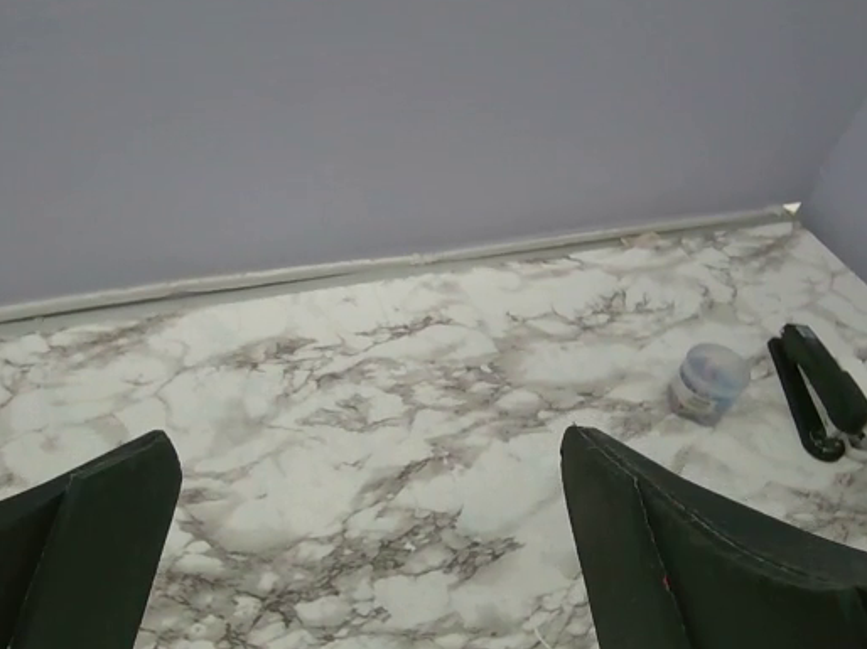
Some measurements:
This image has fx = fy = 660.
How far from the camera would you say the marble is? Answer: About 497 millimeters
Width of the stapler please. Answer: About 81 millimeters
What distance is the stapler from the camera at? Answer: About 614 millimeters
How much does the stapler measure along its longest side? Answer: About 149 millimeters
